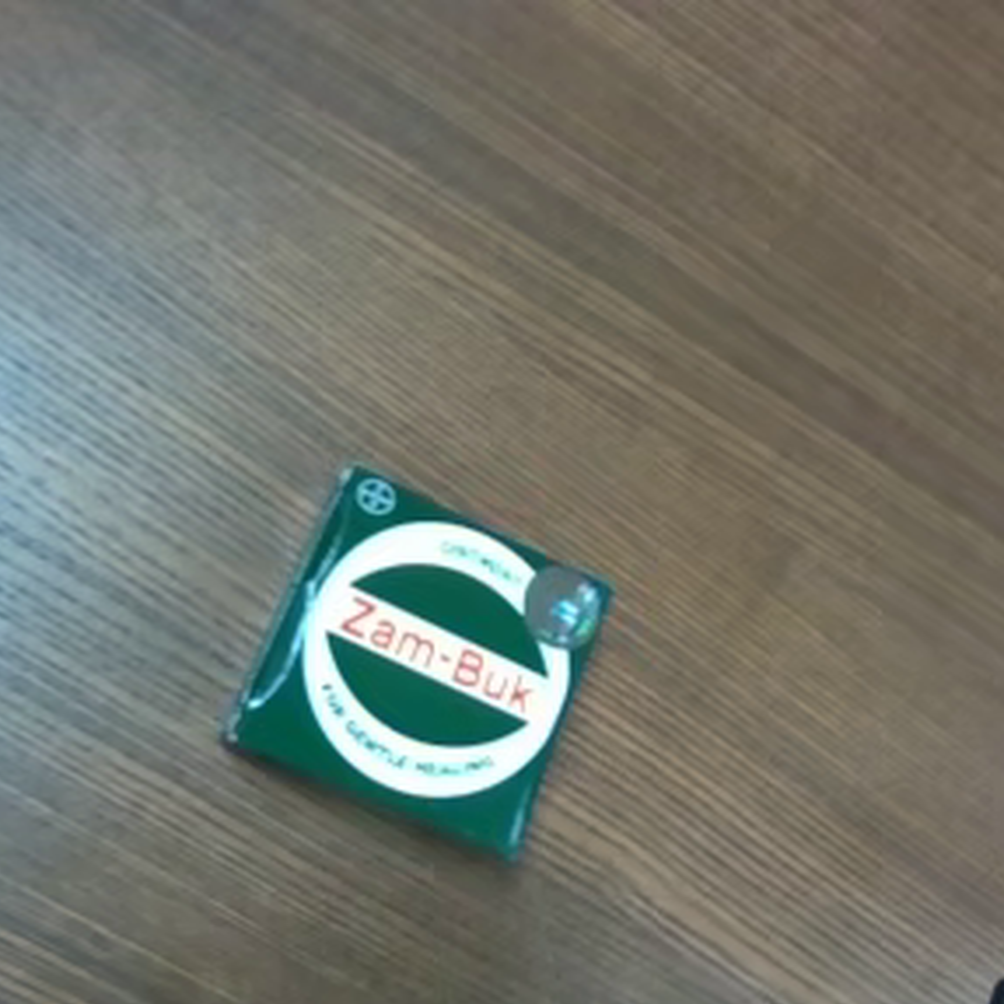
How wide does the hand have to open to take the green Zam-Buk box? [centimeters] Round it.
Answer:
From the image, the width of the green Zam-Buk box is estimated at 6 centimeters.
